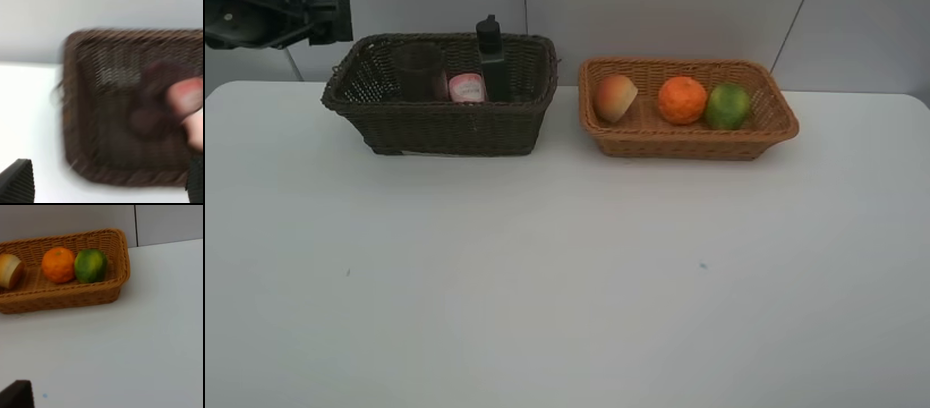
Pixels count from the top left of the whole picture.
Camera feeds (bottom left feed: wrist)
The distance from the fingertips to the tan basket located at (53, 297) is 0.412 metres.
